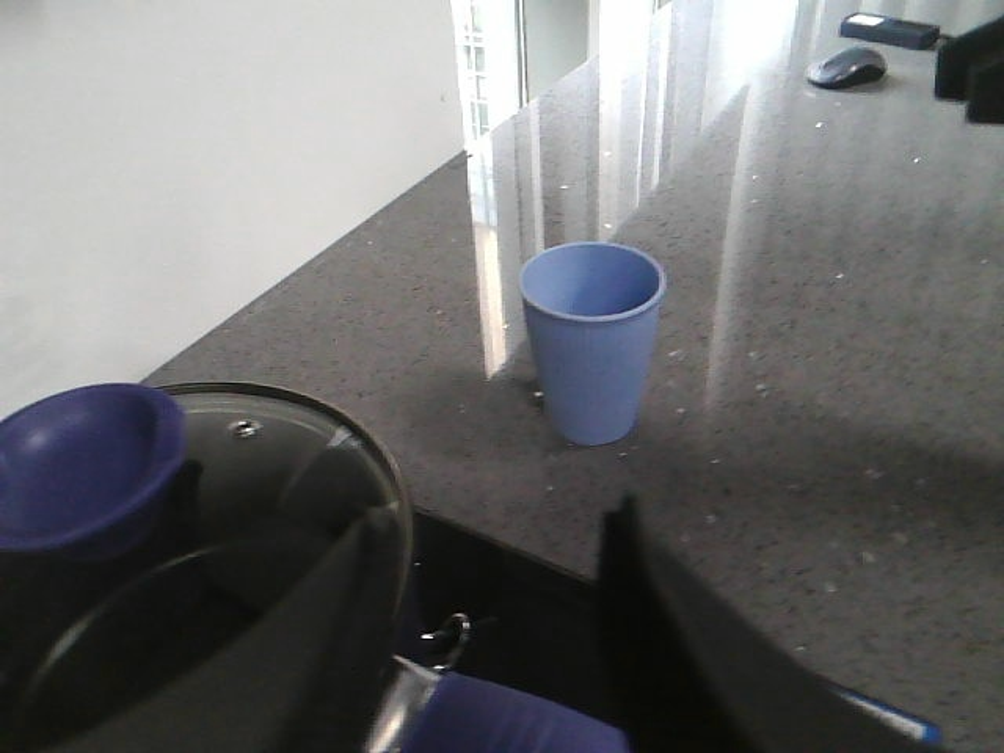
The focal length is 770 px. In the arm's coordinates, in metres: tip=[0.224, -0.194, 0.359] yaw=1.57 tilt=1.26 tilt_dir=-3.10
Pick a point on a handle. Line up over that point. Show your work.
Handle: at (510, 727)
Spot straight below the gripper: below the picture
Offset right in the picture ≈ -0.004 m
Offset up in the picture ≈ 0.023 m
Picture right, in the arm's axes = (cos(yaw), sin(yaw)) = (cos(1.57), sin(1.57)) = (0.001, 1.000)
Picture up, in the arm's axes = (-sin(yaw), cos(yaw)) = (-1.000, 0.001)
Move = offset right × picture right + offset up × picture up = -0.004 × (0.001, 1.000) + 0.023 × (-1.000, 0.001) = (-0.023, -0.004) m
New position = tip + move = (0.224, -0.194) + (-0.023, -0.004) = (0.201, -0.198) m
Length of the move = √((-0.023)² + (-0.004)²) = 0.023 m
Lined up already (within 0.02 m)? 0.023 ≥ 0.02, so no
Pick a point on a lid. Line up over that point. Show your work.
Lid: at (284, 502)
Spot straight below the gripper: below the picture
Offset right in the picture ≈ -0.081 m
Offset up in the picture ≈ 0.102 m
Picture right, in the arm's axes = (cos(yaw), sin(yaw)) = (cos(1.57), sin(1.57)) = (0.001, 1.000)
Picture up, in the arm's axes = (-sin(yaw), cos(yaw)) = (-1.000, 0.001)
Move = offset right × picture right + offset up × picture up = -0.081 × (0.001, 1.000) + 0.102 × (-1.000, 0.001) = (-0.102, -0.081) m
New position = tip + move = (0.224, -0.194) + (-0.102, -0.081) = (0.122, -0.275) m
Length of the move = √((-0.102)² + (-0.081)²) = 0.130 m
Lined up already (within 0.02 m)? 0.130 ≥ 0.02, so no
